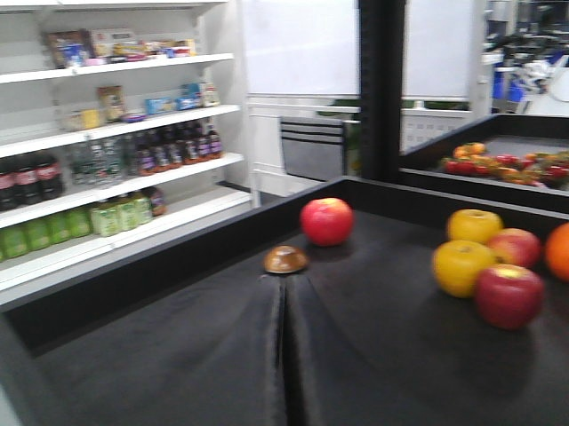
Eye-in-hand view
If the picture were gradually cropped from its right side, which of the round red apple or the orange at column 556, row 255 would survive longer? The round red apple.
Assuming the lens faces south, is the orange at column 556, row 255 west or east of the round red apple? West.
